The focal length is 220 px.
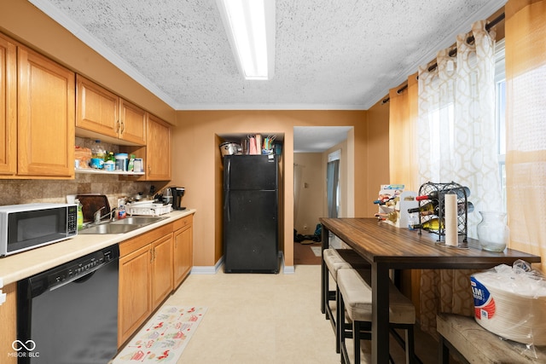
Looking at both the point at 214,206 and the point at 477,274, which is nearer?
the point at 477,274

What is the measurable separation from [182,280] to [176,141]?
6.51 feet

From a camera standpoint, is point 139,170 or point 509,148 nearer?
point 509,148

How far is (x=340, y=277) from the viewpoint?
4.95ft

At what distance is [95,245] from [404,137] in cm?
267

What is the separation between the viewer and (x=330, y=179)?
195 inches

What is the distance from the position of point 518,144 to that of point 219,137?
10.5ft

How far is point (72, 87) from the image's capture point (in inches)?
64.3

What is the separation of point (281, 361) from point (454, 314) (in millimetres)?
1224

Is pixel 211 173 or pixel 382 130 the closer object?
pixel 382 130

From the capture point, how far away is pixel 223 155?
350 cm

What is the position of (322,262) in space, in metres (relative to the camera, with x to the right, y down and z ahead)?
(0.51, 0.82, 2.21)

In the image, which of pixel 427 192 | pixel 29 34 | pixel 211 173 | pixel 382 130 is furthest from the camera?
pixel 211 173

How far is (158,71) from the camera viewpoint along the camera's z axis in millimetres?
2252

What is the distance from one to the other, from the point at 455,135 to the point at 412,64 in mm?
968

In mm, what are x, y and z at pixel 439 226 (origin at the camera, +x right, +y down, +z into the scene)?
(998, 265, 1296)

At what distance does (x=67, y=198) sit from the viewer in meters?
2.00

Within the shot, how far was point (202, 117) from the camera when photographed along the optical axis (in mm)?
3225

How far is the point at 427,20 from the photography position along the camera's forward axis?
1521 mm

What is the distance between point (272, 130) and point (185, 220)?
1752 mm

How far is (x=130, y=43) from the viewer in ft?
5.88

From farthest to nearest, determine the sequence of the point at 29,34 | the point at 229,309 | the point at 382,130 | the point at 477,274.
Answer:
the point at 382,130
the point at 229,309
the point at 29,34
the point at 477,274

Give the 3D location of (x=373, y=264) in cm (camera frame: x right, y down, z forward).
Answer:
(49, 41, 107)
